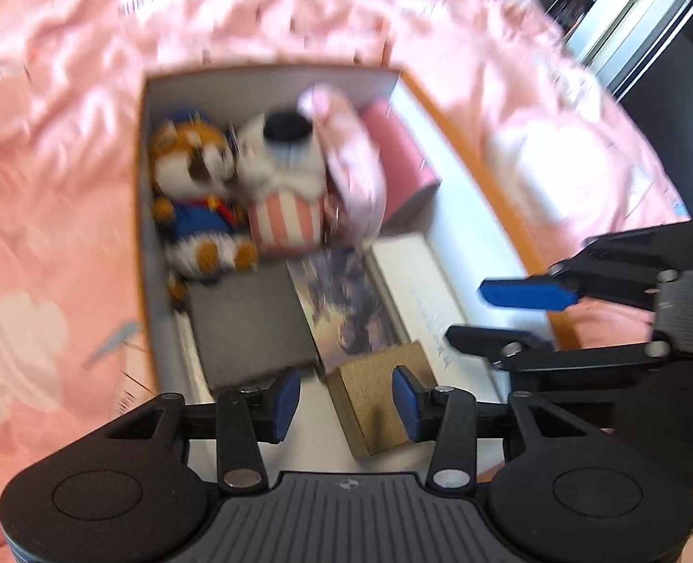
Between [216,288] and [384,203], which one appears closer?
[216,288]

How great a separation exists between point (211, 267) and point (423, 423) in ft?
0.571

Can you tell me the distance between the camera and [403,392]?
0.127 meters

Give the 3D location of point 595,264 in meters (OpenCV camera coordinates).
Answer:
(0.135, -0.010, 0.158)

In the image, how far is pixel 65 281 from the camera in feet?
0.605

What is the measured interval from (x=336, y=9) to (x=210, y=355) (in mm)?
527

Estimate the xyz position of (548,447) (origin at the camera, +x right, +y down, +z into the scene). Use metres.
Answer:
(0.044, 0.036, 0.062)

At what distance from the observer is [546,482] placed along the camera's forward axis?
5.2cm

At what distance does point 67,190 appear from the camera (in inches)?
8.22

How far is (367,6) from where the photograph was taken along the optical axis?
18.45 inches

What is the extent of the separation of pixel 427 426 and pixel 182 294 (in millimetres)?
182

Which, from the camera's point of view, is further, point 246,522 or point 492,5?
point 492,5

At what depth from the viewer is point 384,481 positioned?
2.30 inches

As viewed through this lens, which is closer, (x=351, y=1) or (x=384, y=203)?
(x=384, y=203)

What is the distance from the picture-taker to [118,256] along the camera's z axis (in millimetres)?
207

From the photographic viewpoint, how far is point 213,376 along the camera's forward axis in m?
0.199

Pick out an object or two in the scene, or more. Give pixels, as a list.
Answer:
- small gold box (376, 401)

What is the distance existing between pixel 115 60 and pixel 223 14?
17.0 centimetres
